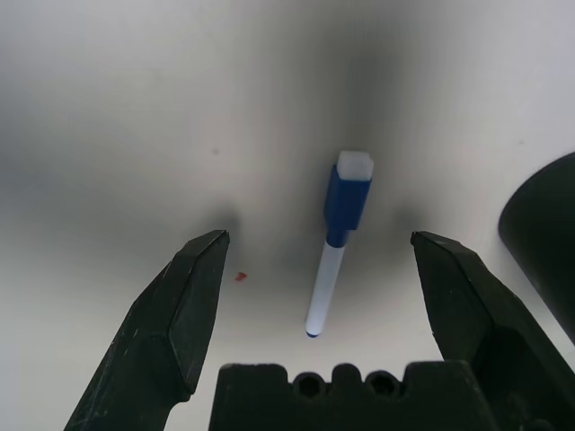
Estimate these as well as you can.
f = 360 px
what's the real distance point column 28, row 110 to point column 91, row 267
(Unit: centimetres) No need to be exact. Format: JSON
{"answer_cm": 7}
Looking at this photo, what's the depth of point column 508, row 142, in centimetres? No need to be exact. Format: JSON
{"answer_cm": 13}
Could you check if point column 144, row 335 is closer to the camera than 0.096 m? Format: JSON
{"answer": true}
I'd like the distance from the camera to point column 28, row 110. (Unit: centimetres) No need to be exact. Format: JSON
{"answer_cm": 11}
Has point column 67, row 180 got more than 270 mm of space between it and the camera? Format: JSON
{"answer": false}
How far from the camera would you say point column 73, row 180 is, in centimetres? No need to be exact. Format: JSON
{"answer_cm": 13}
